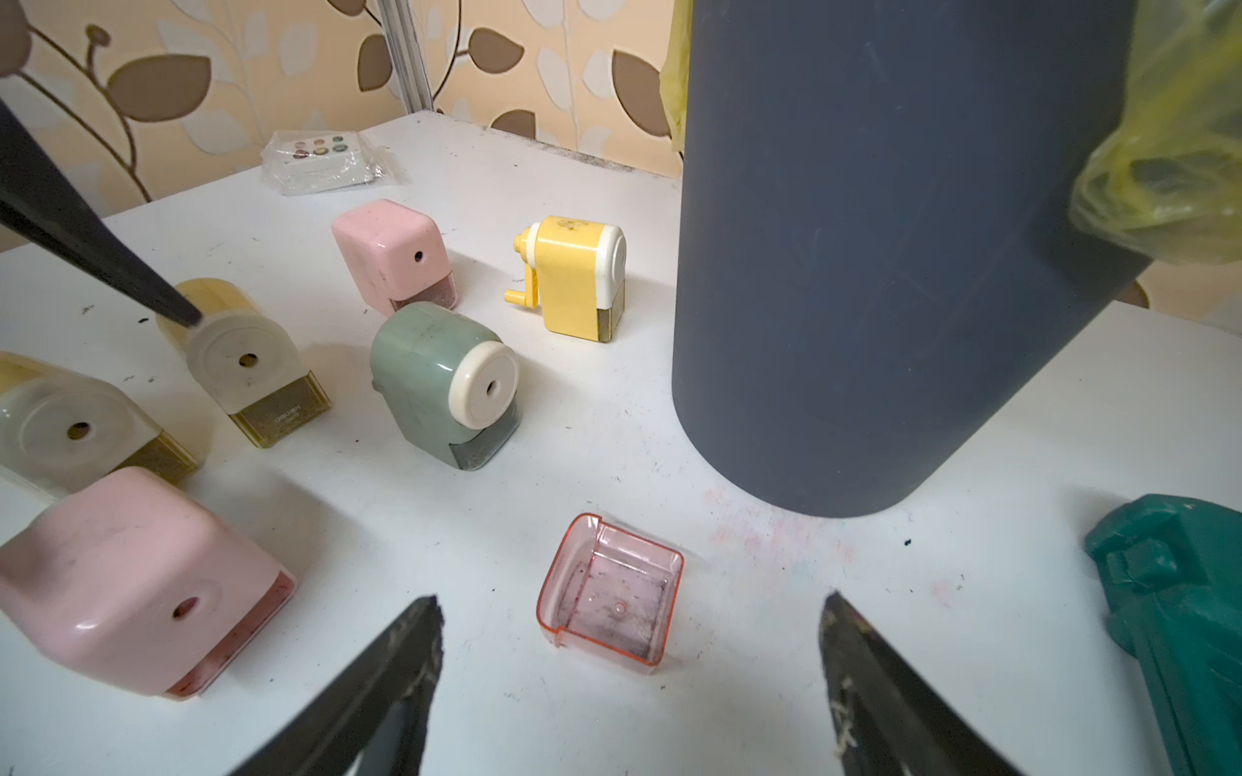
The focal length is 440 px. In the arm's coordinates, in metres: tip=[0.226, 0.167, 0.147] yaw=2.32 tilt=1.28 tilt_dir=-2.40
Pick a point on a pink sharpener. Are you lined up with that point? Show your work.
Pink sharpener: at (390, 240)
Spot straight below the gripper: (622, 752)
Gap right in the image: about -0.181 m
Gap up in the image: about 0.265 m
Image right, in the arm's axes = (cos(yaw), sin(yaw)) = (cos(2.32), sin(2.32)) = (-0.681, 0.732)
Image up, in the arm's axes = (-sin(yaw), cos(yaw)) = (-0.732, -0.681)
Move = gap right * image right + gap up * image up = -0.181 * (-0.681, 0.732) + 0.265 * (-0.732, -0.681) = (-0.071, -0.313) m
Goal = tip + move = (0.226, 0.167) + (-0.071, -0.313) = (0.155, -0.146) m
Length of the move = sqrt((-0.071)^2 + (-0.313)^2) = 0.321 m
Lined up (within 0.02 m)? 0.321 >= 0.02, so no
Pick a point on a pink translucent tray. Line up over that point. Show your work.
Pink translucent tray: at (610, 586)
Spot straight below the gripper: (622, 752)
Gap right in the image: about -0.007 m
Gap up in the image: about 0.067 m
Image right, in the arm's axes = (cos(yaw), sin(yaw)) = (cos(2.32), sin(2.32)) = (-0.681, 0.732)
Image up, in the arm's axes = (-sin(yaw), cos(yaw)) = (-0.732, -0.681)
Move = gap right * image right + gap up * image up = -0.007 * (-0.681, 0.732) + 0.067 * (-0.732, -0.681) = (-0.044, -0.051) m
Goal = tip + move = (0.226, 0.167) + (-0.044, -0.051) = (0.182, 0.116) m
Length of the move = sqrt((-0.044)^2 + (-0.051)^2) = 0.067 m
Lined up already (within 0.02 m)? 0.067 >= 0.02, so no
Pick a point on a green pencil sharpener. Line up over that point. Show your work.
Green pencil sharpener: at (442, 362)
Spot straight below the gripper: (622, 752)
Gap right in the image: about -0.101 m
Gap up in the image: about 0.139 m
Image right, in the arm's axes = (cos(yaw), sin(yaw)) = (cos(2.32), sin(2.32)) = (-0.681, 0.732)
Image up, in the arm's axes = (-sin(yaw), cos(yaw)) = (-0.732, -0.681)
Move = gap right * image right + gap up * image up = -0.101 * (-0.681, 0.732) + 0.139 * (-0.732, -0.681) = (-0.033, -0.169) m
Goal = tip + move = (0.226, 0.167) + (-0.033, -0.169) = (0.193, -0.002) m
Length of the move = sqrt((-0.033)^2 + (-0.169)^2) = 0.172 m
Lined up already (within 0.02 m)? 0.172 >= 0.02, so no
